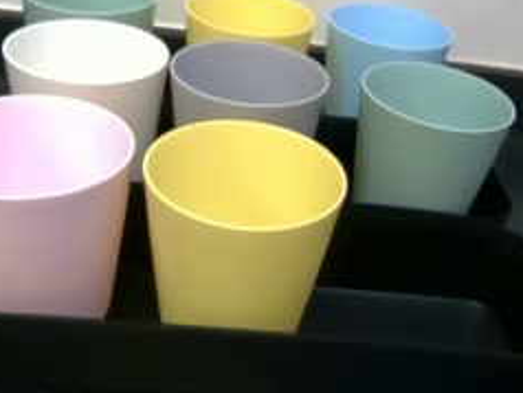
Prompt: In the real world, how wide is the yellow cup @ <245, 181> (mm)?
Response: Edge to edge, the yellow cup @ <245, 181> spans 65 mm.

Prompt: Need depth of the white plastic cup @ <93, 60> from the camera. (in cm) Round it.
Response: In this image, the depth of the white plastic cup @ <93, 60> is roughly 37 cm.

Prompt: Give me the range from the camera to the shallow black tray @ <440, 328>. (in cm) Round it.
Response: The shallow black tray @ <440, 328> sits 34 cm from the camera.

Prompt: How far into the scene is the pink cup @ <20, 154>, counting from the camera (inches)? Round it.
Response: The z-distance from the camera to the pink cup @ <20, 154> is 11 in.

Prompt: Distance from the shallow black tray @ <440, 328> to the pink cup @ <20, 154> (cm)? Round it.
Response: The shallow black tray @ <440, 328> lies at a distance from the pink cup @ <20, 154> of about 21 cm.

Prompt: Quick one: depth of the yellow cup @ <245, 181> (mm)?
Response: The camera is separated from the yellow cup @ <245, 181> by 310 mm.

